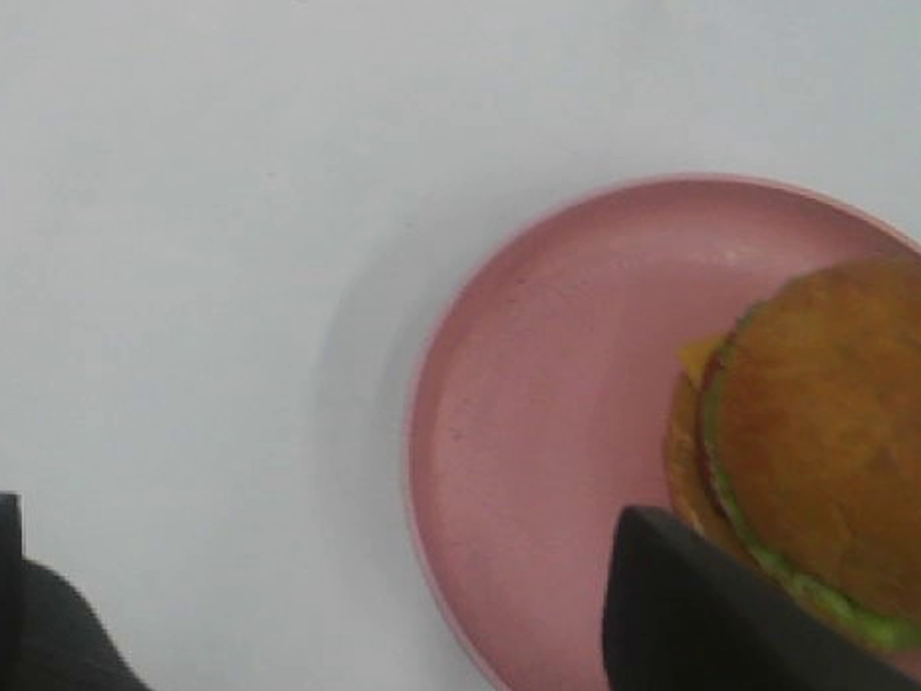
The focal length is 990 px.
[request] After a 6 inches push forward along its pointing axis, is the end effector still shy of the pink plate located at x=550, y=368?
[reply] Yep.
[request] Looking at the image, does the pink plate sit to the right of the end effector?
[reply] Yep.
[request] Relative to the TCP, is the burger off to the right?
[reply] Yep.
